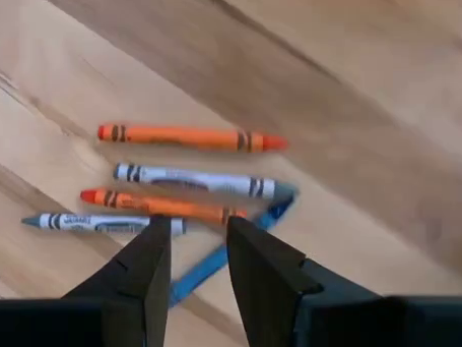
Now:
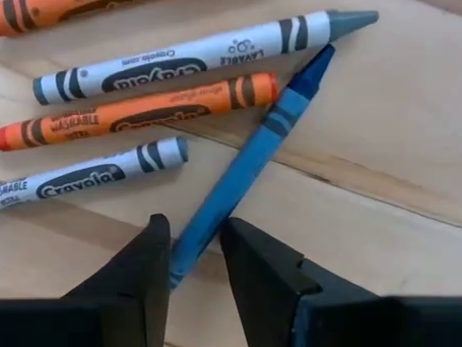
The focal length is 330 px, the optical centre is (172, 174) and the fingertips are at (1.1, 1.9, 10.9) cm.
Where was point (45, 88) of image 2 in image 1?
[120, 171]
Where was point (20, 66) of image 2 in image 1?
[107, 155]
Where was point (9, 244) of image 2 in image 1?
[64, 251]
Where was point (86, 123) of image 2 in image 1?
[141, 204]
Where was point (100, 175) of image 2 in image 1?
[134, 228]
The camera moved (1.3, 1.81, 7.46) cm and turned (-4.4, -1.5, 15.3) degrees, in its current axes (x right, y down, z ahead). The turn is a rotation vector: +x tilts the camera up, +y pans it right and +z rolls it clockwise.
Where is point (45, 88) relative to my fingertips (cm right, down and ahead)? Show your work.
Match in image 1: (120, 171)
Lens distortion: small
Without the rotation = (120, 171) rotated by (4.4, 1.5, -15.3) degrees = (126, 159)
Shift in x = 126 - 45 = 81 px
Pixels from centre = 126 - 172 = -46 px
Depth = (focal length * move right - pixels from centre * move ahead) / shift = (330 * 1.3 - (-46) * 7.46) / 81 = (429 - (-343.16)) / 81 = 772.16 / 81 = 9.5 cm
Right of the camera = (x - centre x) * depth / focal length = (45 - 172) * 9.5 / 330 = -3.7 cm
Down from the camera = (y - centre y) * depth / focal length = (88 - 174) * 9.5 / 330 = -2.5 cm
From the fingertips = (right, down, depth) - fingertips = (-3.7, -2.5, 9.5) - (1.1, 1.9, 10.9) = (-4.8, -4.4, -1.4) cm
If I closed now, would that point be between the fingertips? no
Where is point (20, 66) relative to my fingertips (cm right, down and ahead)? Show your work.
Match in image 1: (107, 155)
Lens distortion: small
Without the rotation = (107, 155) rotated by (4.4, 1.5, -15.3) degrees = (109, 147)
Shift in x = 109 - 20 = 89 px
Pixels from centre = 109 - 172 = -63 px
Depth = (focal length * move right - pixels from centre * move ahead) / shift = (330 * 1.3 - (-63) * 7.46) / 89 = (429 - (-469.98)) / 89 = 898.98 / 89 = 10.1 cm
Right of the camera = (x - centre x) * depth / focal length = (20 - 172) * 10.1 / 330 = -4.7 cm
Down from the camera = (y - centre y) * depth / focal length = (66 - 174) * 10.1 / 330 = -3.3 cm
From the fingertips = (right, down, depth) - fingertips = (-4.7, -3.3, 10.1) - (1.1, 1.9, 10.9) = (-5.8, -5.2, -0.8) cm
If I closed now, would that point be between the fingertips? no
